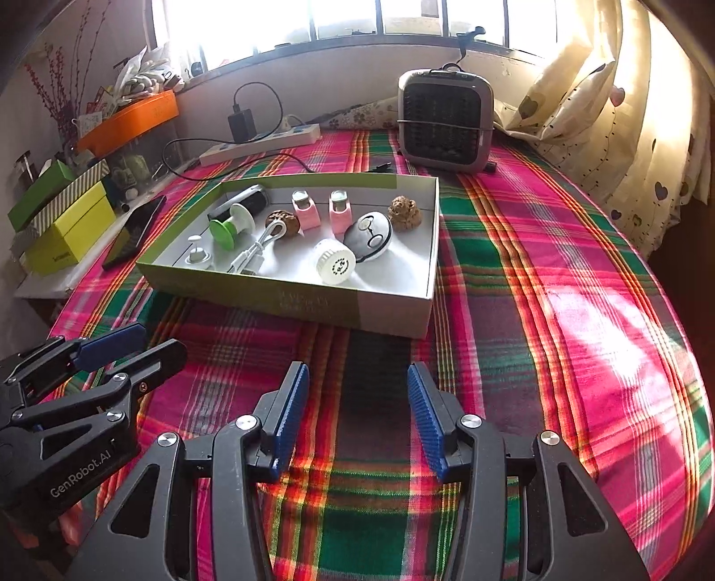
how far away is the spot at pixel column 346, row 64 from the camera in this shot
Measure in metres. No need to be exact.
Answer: Roughly 0.42 metres.
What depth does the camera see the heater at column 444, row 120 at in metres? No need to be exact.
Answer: Roughly 0.26 metres.
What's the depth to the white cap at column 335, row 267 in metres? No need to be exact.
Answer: Roughly 0.18 metres.
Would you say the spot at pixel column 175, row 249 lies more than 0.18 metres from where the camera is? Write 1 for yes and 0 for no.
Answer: 1
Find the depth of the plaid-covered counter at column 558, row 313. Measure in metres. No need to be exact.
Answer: Roughly 0.16 metres.
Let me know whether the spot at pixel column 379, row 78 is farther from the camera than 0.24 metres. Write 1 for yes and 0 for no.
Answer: 1
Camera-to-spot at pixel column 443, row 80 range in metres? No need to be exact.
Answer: Roughly 0.22 metres.
